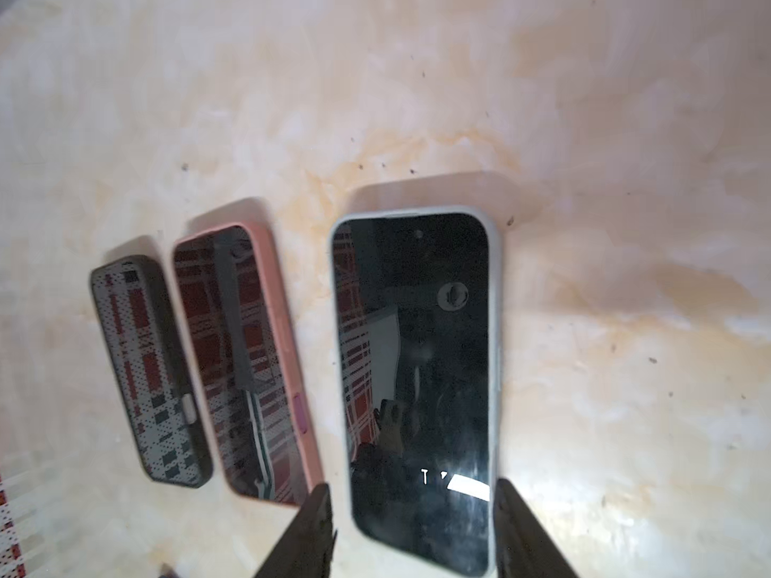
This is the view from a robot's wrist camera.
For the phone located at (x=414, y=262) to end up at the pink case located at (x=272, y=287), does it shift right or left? left
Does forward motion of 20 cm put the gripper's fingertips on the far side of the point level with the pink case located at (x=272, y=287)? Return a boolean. true
